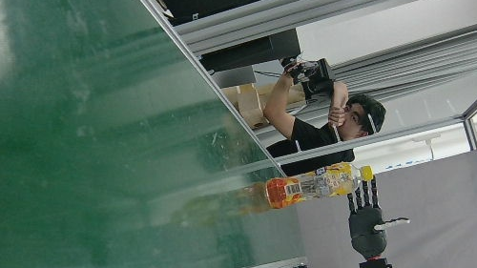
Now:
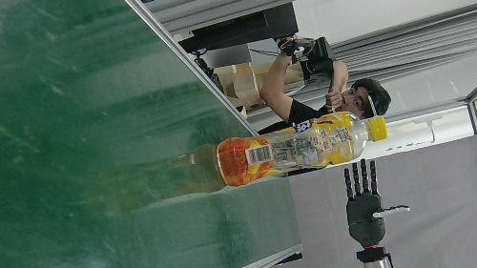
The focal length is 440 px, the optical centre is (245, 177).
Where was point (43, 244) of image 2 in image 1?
[124, 216]
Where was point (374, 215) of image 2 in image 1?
[375, 227]
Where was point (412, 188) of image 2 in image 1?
[412, 202]
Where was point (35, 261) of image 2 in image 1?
[120, 228]
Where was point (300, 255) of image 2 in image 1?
[304, 267]
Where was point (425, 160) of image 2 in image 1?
[424, 175]
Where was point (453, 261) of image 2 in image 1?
out of view
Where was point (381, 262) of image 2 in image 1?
out of view
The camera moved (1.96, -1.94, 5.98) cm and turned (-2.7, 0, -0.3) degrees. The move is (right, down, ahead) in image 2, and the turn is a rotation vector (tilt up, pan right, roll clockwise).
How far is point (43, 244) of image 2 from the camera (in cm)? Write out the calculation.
In image 1: (124, 216)
Lens distortion: small
Corrected for the turn = (124, 216) rotated by (2.7, 0, 0.3) degrees = (124, 195)
Shift in x = 124 - 43 = 81 px
Pixels from centre = 124 - 245 = -121 px
Depth = (focal length * move right - pixels from centre * move ahead) / shift = (440 * 1.96 - (-121) * 5.98) / 81 = (862.4 - (-723.58)) / 81 = 1585.98 / 81 = 19.6 cm
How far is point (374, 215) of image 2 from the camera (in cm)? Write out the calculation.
In image 1: (375, 227)
Lens distortion: small
Corrected for the turn = (375, 227) rotated by (2.7, 0, 0.3) degrees = (374, 207)
Shift in y = 207 - 215 = -8 px, too small to triangulate
Depth by eye ~ 131.3 cm
